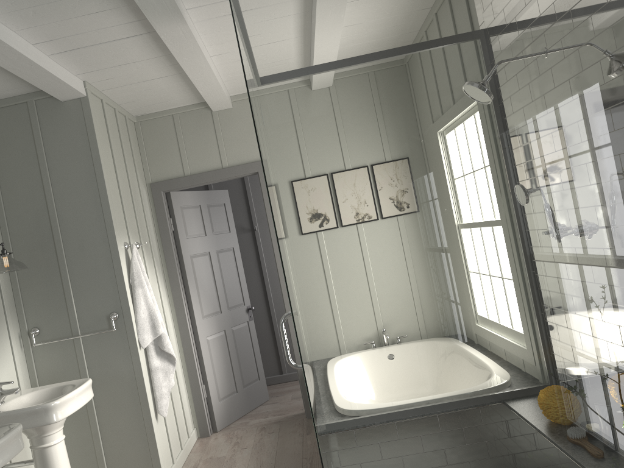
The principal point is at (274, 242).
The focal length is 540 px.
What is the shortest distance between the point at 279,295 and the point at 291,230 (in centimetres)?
424

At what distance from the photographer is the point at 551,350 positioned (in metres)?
1.60

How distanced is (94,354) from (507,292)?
279 cm

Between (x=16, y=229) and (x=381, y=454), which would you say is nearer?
(x=381, y=454)

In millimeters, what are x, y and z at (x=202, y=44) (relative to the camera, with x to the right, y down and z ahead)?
(-435, -1196, 3248)

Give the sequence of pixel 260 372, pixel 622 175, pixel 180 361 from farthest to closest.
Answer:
pixel 260 372, pixel 180 361, pixel 622 175

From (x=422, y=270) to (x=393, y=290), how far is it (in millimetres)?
104

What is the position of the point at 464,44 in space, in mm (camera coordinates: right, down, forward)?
(569, -594, 1613)

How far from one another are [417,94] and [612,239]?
0.72m

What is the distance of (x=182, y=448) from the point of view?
4083 millimetres

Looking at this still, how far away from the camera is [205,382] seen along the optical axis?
462 cm

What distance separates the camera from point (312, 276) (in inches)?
64.5

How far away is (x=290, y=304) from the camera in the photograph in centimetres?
164

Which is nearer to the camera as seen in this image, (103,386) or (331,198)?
(331,198)

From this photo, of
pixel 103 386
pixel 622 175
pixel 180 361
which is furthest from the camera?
pixel 180 361

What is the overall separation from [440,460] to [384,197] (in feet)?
2.66

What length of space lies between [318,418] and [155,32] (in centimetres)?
235

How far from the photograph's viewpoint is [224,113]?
4.55 metres

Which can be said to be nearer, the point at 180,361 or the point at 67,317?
the point at 67,317

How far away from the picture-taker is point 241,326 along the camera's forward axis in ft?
16.8

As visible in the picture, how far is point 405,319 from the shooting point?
162 centimetres

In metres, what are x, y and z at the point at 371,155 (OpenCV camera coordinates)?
(0.29, -0.26, 1.63)

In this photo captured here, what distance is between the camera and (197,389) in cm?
455
